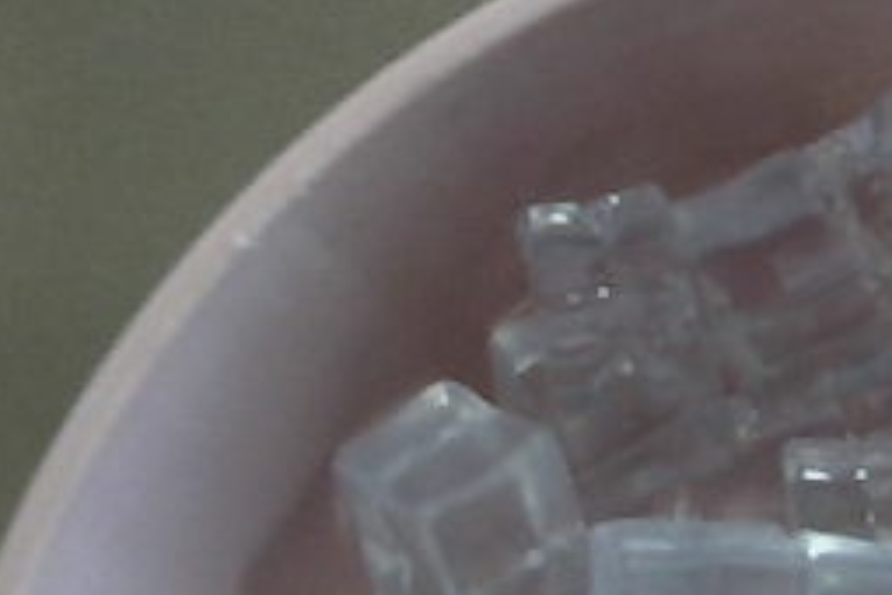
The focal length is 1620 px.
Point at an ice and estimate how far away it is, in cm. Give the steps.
Position in the image: (459, 502)
Edges: (365, 559), (572, 484)
Apparent size = sqrt((572 - 365)**2 + (559 - 484)**2) = 220 px
Real size ~ 2.6 cm
Depth = focal length * real size / apparent size = 1620 * 2.6 / 220 = 19.1 cm
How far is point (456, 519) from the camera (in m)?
0.192
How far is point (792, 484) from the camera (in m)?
0.199
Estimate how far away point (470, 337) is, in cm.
19.3
